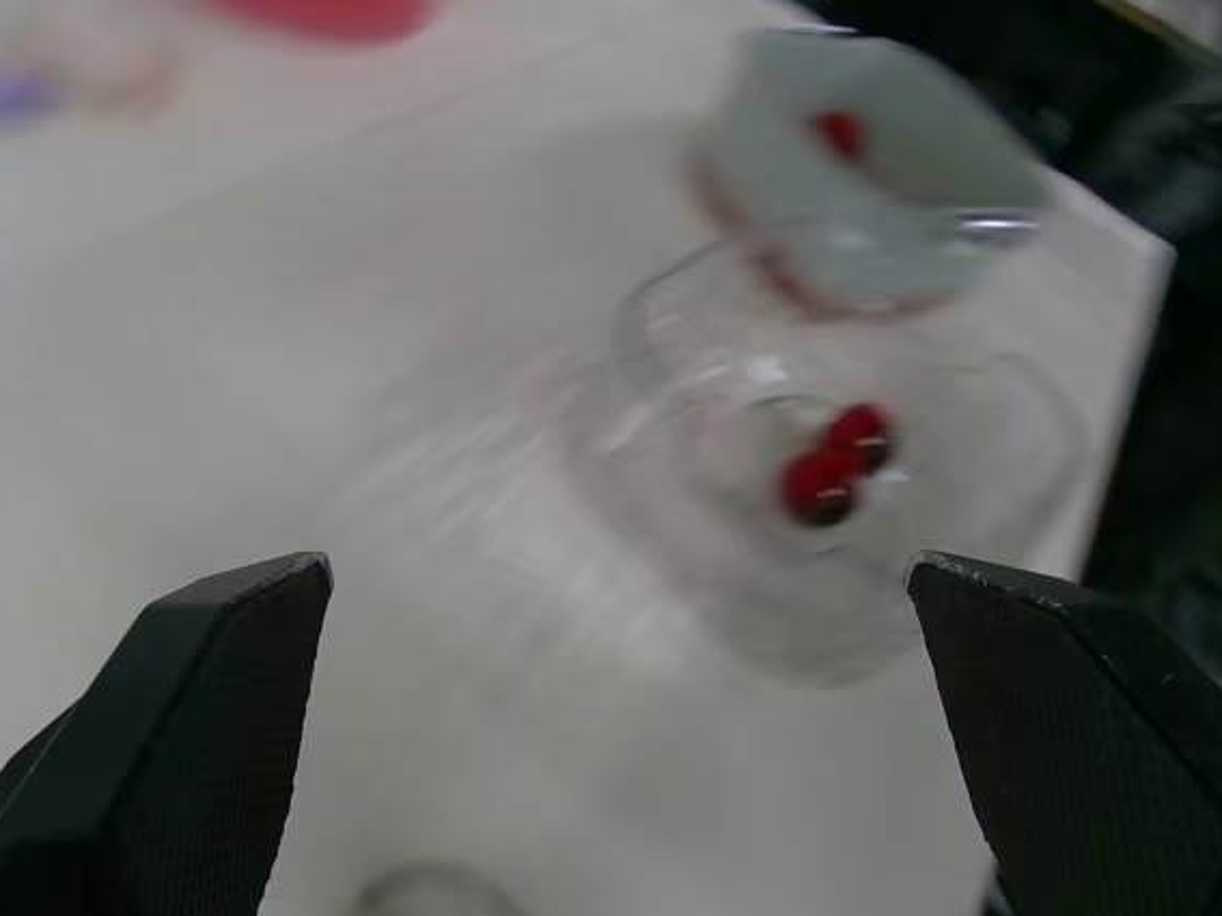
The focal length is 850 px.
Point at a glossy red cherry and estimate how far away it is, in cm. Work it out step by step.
Location: (858, 429)
Endpoints: (836, 419), (893, 450)
Size in pixels = √((893 − 836)² + (450 − 419)²) = 65 px
True size ≈ 2.7 cm
Depth = focal length × true size / size in pixels = 850 × 2.7 / 65 = 35.3 cm
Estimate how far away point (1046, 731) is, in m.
0.07
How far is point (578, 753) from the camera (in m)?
0.26
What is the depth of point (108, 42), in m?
0.36
